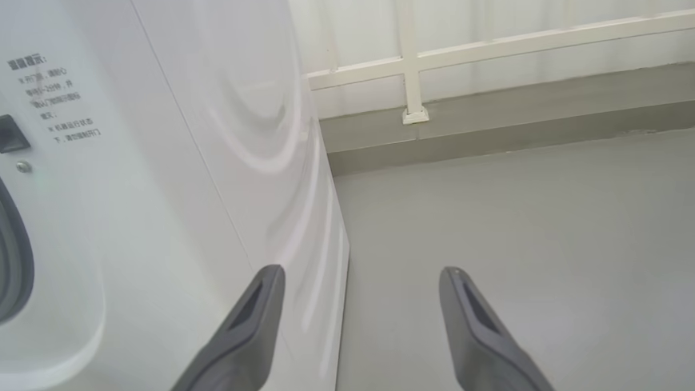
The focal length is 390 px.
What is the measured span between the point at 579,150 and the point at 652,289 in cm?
48.7

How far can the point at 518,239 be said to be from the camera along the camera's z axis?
76.4 cm

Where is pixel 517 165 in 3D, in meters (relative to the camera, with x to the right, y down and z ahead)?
(0.424, -0.073, 0.999)

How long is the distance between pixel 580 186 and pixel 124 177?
35.66 inches

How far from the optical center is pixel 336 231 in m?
0.720

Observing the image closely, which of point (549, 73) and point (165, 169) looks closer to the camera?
point (165, 169)

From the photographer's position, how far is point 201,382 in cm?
6.7

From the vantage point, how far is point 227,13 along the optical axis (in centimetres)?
36.6

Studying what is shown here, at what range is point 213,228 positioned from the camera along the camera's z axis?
0.929 feet

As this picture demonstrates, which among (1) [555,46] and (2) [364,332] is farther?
(1) [555,46]

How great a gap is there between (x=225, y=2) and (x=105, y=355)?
32.9 centimetres

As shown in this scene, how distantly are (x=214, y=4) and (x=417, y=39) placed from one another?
34.62 inches

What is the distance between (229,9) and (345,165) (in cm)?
76.8

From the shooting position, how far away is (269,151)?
1.377 feet

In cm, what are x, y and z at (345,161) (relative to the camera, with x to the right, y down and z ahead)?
(-0.9, -9.5, 112.3)

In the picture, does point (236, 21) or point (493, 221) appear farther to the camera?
point (493, 221)

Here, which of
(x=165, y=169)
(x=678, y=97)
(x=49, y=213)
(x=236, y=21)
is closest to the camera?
(x=165, y=169)

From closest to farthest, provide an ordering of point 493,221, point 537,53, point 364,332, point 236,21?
point 236,21, point 364,332, point 493,221, point 537,53

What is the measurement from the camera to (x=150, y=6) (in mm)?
249

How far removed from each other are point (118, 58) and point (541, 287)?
0.663 metres

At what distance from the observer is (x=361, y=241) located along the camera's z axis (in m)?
0.863

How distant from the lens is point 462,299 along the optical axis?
0.293 feet

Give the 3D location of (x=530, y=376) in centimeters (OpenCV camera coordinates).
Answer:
(3.4, 3.3, 6.9)
